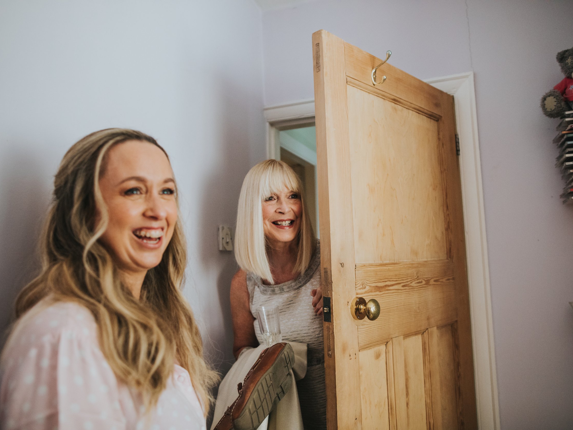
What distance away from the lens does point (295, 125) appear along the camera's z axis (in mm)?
2385

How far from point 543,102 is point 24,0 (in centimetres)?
190

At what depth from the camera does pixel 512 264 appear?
194cm

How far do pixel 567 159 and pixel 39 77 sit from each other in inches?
75.2

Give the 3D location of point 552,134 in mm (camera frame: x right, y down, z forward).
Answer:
(1231, -375, 1925)

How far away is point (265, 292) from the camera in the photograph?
1734 millimetres

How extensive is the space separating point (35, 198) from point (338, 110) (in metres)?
0.95

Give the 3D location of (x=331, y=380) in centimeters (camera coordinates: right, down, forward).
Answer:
(14, 52, 131)

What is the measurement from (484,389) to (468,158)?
1086 millimetres

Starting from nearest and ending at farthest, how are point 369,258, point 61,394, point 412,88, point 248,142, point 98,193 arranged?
point 61,394 < point 98,193 < point 369,258 < point 412,88 < point 248,142

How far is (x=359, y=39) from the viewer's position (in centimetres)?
224

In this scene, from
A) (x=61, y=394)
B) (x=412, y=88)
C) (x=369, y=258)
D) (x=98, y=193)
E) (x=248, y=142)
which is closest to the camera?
(x=61, y=394)

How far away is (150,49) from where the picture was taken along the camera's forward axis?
1.46 m

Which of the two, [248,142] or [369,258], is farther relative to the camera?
[248,142]

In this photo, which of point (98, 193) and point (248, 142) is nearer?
point (98, 193)

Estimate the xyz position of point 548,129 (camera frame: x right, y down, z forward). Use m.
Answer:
(1.22, -0.40, 1.93)

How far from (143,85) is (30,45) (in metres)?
0.44

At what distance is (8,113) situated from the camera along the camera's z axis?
938 millimetres

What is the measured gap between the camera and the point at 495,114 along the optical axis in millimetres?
2011

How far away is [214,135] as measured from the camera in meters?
1.88

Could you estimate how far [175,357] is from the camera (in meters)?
0.98

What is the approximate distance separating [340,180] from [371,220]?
8.9 inches

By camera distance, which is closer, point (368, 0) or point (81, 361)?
point (81, 361)
